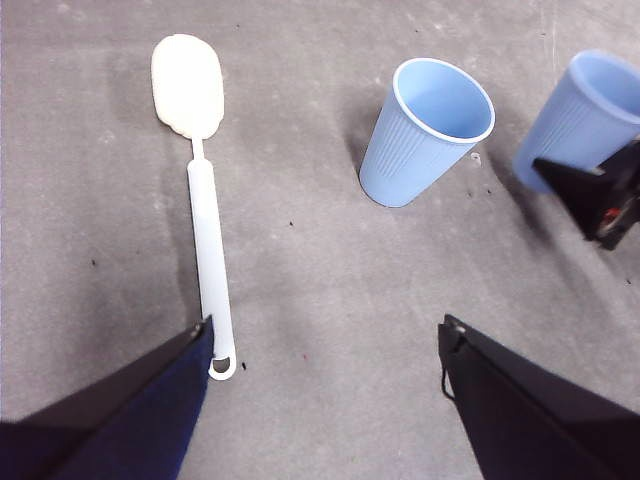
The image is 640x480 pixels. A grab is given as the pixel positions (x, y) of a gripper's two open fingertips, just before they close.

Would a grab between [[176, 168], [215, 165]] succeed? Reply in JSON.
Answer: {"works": true}

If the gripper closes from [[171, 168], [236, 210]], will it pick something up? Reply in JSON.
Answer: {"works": true}

